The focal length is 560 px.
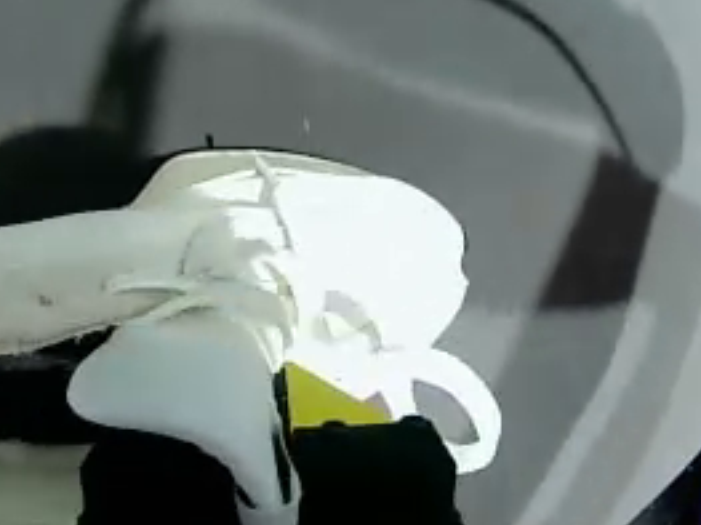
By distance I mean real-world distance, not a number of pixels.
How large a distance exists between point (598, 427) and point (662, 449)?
6.02 inches

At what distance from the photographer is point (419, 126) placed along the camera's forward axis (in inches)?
10.44

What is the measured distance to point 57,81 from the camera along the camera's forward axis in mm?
181

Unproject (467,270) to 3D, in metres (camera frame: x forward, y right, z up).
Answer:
(0.295, 0.062, -0.005)

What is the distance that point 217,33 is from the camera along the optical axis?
0.684 feet

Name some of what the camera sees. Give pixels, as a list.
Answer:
- tongue [195,382]

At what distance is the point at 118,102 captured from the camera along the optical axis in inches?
7.64

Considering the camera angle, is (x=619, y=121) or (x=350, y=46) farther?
(x=619, y=121)

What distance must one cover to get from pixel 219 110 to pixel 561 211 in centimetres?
21.6

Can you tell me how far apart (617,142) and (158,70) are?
301 millimetres

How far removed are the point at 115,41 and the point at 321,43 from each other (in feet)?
0.29

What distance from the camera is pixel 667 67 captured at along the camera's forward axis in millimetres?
384

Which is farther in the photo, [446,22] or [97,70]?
[446,22]

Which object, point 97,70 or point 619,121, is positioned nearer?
point 97,70

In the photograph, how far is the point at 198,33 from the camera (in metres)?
0.20

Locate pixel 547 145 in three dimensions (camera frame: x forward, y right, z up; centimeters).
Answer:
(31.4, 11.8, 6.5)

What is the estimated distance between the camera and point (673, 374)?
17.88 inches

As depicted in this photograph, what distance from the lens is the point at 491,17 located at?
0.918ft
